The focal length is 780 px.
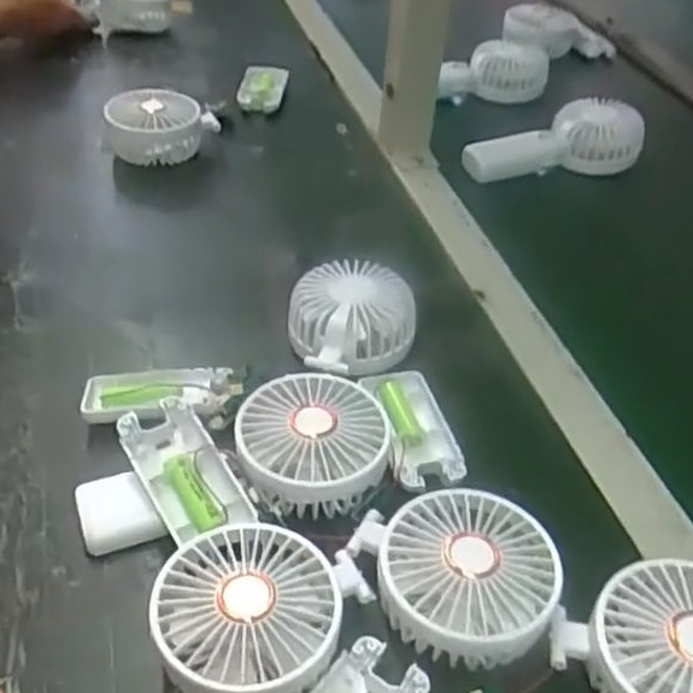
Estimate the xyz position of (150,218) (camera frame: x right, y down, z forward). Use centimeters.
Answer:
(-17.9, -11.5, 71.0)

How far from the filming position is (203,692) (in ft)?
1.039

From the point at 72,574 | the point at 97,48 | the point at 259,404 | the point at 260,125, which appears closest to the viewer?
the point at 72,574

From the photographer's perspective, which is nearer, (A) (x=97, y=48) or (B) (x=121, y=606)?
(B) (x=121, y=606)

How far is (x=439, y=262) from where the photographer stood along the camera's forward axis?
24.03 inches

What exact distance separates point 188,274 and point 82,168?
201mm

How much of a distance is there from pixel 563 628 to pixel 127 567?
0.226m

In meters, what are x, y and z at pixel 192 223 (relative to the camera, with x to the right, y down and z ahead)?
(-0.139, -0.110, 0.706)

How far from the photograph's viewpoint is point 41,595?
38.7 centimetres

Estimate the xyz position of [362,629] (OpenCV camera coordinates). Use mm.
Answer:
(8, 139, 372)

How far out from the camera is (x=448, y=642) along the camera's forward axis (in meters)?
0.349

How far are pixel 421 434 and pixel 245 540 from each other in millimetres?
136

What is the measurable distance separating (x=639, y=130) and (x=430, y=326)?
0.366 m

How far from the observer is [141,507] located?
1.378 ft

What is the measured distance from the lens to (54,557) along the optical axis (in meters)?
0.411

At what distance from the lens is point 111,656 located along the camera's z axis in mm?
356

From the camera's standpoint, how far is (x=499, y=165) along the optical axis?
778 millimetres

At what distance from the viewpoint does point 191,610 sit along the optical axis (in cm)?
34.5

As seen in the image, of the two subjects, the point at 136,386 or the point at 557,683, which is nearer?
the point at 557,683

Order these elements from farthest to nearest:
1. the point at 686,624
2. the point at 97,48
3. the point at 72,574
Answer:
1. the point at 97,48
2. the point at 72,574
3. the point at 686,624

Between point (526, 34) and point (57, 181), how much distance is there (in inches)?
23.40

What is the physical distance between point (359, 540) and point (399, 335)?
0.569ft
